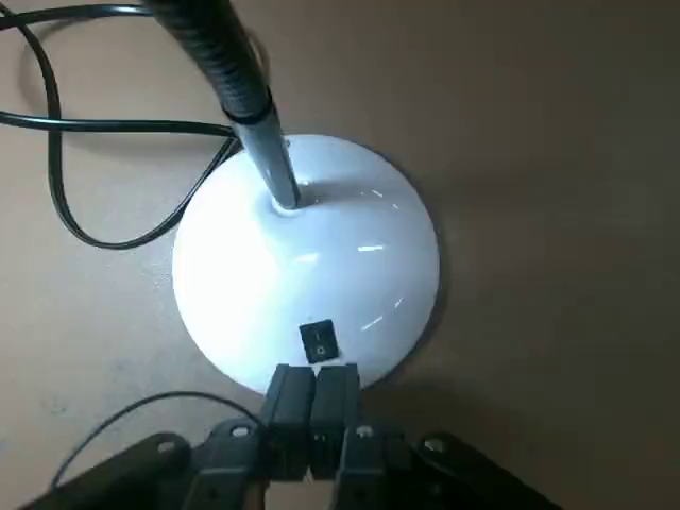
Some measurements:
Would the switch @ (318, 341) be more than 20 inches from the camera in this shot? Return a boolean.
false
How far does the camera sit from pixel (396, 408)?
8.7 inches
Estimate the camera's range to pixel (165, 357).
8.6 inches
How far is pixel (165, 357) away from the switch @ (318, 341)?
3.5 inches
